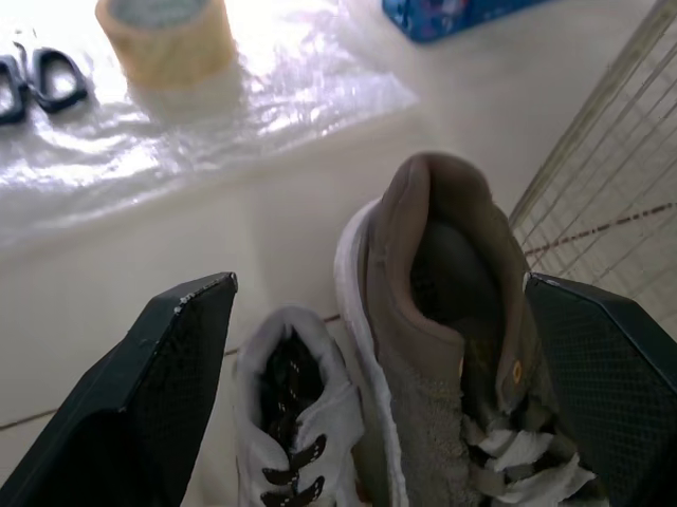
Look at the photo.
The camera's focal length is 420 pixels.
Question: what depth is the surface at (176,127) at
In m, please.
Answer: 0.286 meters

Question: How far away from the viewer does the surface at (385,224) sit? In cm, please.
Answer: 17.2 centimeters

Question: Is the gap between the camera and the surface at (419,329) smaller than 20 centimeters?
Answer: yes

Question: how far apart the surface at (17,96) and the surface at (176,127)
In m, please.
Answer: 0.127 meters

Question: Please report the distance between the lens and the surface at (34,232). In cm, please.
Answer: 25.2 centimeters

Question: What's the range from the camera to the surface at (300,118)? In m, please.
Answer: 0.296 meters

